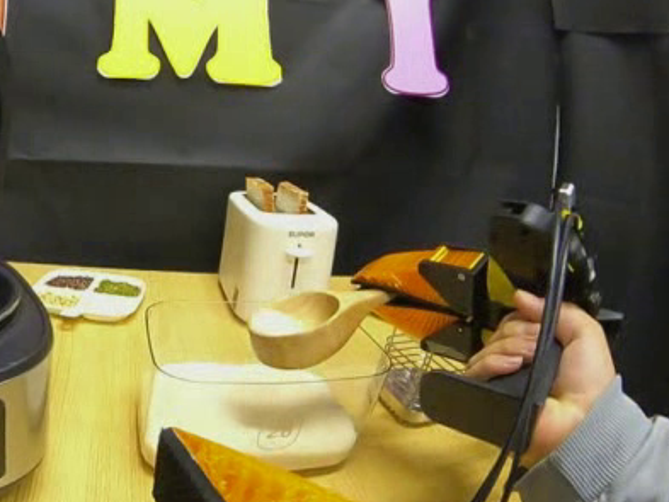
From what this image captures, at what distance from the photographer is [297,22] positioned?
947 mm

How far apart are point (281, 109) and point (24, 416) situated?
32.02 inches

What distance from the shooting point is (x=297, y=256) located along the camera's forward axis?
2.178 ft

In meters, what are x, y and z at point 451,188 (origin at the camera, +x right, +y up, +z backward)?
(0.244, 0.129, -1.074)

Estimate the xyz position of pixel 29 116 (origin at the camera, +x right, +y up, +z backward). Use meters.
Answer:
(-0.501, 0.263, -0.784)

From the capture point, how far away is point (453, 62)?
1048mm

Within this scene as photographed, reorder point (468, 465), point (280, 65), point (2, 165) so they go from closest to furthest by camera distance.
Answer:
point (2, 165)
point (468, 465)
point (280, 65)

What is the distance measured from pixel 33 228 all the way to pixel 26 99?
0.264m

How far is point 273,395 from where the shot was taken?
40.8cm

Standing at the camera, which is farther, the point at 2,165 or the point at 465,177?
the point at 465,177

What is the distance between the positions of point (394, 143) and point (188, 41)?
44.7cm

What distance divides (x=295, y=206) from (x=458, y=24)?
25.07 inches

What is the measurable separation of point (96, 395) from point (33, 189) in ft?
1.752

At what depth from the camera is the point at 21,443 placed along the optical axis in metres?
0.278

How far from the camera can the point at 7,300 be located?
0.335 m

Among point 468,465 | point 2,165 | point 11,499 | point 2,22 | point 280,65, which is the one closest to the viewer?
point 11,499

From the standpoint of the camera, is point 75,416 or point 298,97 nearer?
point 75,416

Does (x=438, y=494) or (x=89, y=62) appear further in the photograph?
(x=89, y=62)

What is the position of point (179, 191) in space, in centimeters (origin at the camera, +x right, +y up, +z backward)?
(-27.4, 12.0, -93.1)

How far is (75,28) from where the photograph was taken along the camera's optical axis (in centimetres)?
78.4

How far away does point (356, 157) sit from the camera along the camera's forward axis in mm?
1056

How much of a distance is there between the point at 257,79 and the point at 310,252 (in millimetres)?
453

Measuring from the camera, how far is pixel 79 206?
2.824ft
